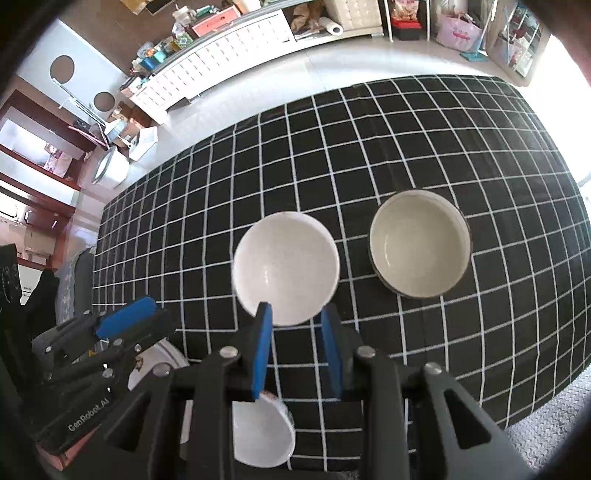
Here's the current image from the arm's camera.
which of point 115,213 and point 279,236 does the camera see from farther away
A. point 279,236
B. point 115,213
B. point 115,213
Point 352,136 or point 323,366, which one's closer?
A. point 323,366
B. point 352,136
A. point 323,366
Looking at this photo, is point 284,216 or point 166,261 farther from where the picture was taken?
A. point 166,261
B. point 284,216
A. point 166,261
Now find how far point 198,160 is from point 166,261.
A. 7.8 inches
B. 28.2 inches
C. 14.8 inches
A. 7.8 inches
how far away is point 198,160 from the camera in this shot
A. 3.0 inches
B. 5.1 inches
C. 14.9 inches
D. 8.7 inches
C. 14.9 inches
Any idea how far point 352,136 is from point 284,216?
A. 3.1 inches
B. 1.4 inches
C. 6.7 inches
C. 6.7 inches
